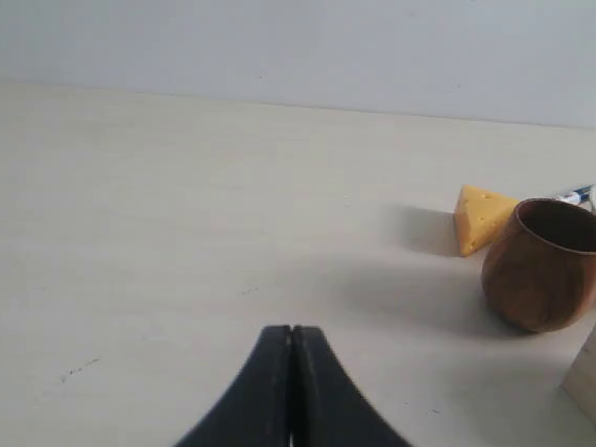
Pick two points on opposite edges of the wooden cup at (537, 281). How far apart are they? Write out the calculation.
Real span ~ 9.6 cm
Opposite edges: (515, 327), (575, 206)
Span in pixels = sqrt((575 - 515)**2 + (327 - 206)**2) = 135 px
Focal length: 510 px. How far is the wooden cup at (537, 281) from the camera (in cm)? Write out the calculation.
Distance = focal length * real span / span in pixels = 510 * 9.6 / 135 = 36.3 cm
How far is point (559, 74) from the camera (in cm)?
63.8
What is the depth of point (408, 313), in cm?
37.6
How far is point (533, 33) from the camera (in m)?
0.610
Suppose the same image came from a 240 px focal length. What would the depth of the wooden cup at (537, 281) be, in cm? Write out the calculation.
Distance = focal length * real span / span in pixels = 240 * 9.6 / 135 = 17.1 cm
